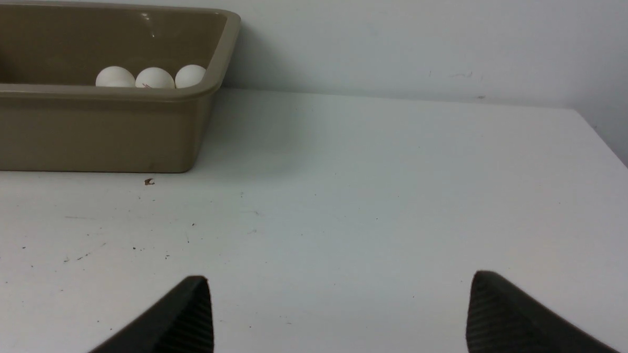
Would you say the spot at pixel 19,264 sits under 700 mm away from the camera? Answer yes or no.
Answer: Yes
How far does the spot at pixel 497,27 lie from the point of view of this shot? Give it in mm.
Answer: 546 mm
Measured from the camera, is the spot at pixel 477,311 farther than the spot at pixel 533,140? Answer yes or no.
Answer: No
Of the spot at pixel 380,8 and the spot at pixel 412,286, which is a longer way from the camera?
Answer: The spot at pixel 380,8
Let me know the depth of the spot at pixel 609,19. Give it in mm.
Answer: 536 mm
